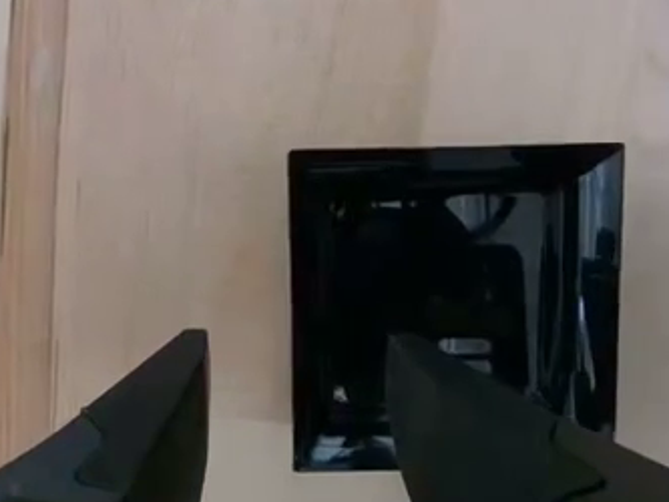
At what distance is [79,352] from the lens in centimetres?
14.0

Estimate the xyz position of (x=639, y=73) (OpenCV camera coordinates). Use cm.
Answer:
(6.7, -3.9, 15.3)

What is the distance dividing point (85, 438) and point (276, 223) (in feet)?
0.279

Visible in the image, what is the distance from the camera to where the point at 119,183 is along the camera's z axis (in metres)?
0.139

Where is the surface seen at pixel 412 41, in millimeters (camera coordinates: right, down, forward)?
(16, -46, 146)

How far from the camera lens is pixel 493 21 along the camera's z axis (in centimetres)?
14.8

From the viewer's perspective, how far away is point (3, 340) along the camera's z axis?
0.450 feet

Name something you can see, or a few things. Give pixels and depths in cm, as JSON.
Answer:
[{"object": "square plate", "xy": [455, 306], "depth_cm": 13.3}]

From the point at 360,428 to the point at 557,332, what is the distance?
4.3cm

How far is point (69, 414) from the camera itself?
14.0 centimetres

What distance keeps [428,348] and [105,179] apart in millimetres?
80

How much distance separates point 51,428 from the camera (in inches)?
5.51

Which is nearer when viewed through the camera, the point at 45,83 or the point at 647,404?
the point at 45,83

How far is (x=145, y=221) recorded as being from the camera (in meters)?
0.140

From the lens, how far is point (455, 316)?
0.133 metres

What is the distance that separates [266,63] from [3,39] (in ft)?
0.189

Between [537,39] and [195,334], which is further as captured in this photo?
[537,39]
